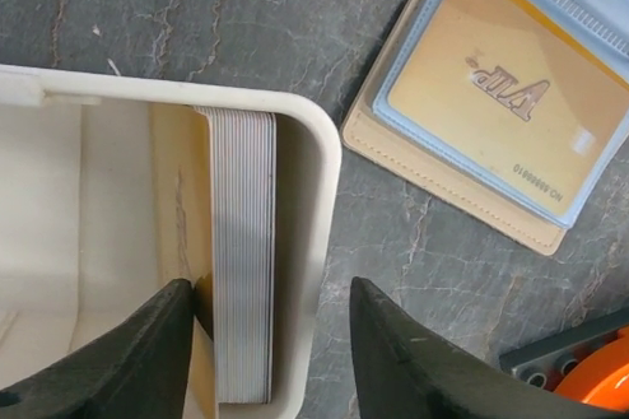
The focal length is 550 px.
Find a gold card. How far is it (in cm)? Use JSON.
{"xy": [503, 87], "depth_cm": 18.7}
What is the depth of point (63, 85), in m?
0.12
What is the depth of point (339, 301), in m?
0.22
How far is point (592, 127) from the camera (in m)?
0.20
